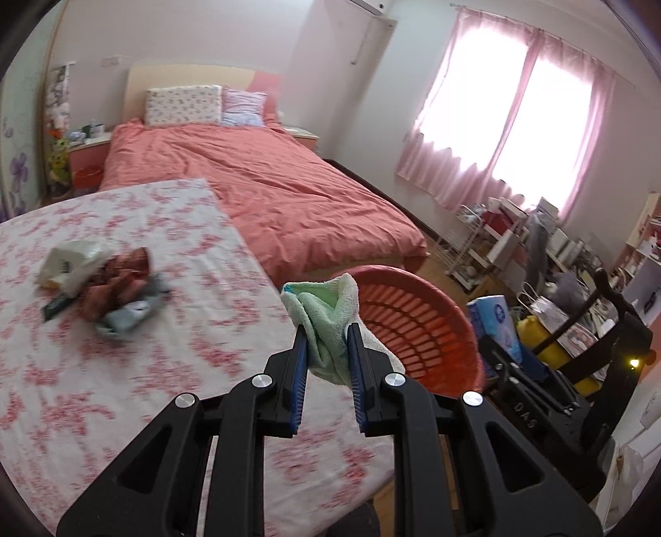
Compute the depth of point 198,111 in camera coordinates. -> Approx. 62.2 inches
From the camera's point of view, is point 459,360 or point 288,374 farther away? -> Point 459,360
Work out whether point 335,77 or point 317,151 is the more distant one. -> Point 317,151
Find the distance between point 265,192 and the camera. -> Approx. 41.4 inches
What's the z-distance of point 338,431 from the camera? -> Approx. 7.6 inches
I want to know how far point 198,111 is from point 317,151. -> Approx. 66.3 inches
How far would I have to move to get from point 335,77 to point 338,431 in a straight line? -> Approx. 126.3 inches
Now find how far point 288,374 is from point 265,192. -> Approx. 42.2 inches
